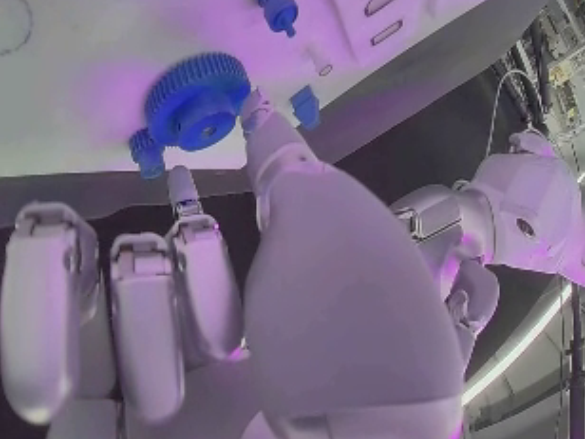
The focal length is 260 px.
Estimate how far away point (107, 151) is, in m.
0.139
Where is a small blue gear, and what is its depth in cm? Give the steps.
Pixel: (198, 101)
Edge pixels: (157, 142), (238, 61)
Size in pixels = √((238 − 157)² + (142 − 61)²) = 115 px
True size ≈ 5.5 cm
Depth = focal length × true size ÷ size in pixels = 260 × 5.5 ÷ 115 = 12.4 cm
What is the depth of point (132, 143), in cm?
13.9
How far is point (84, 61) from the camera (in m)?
0.080
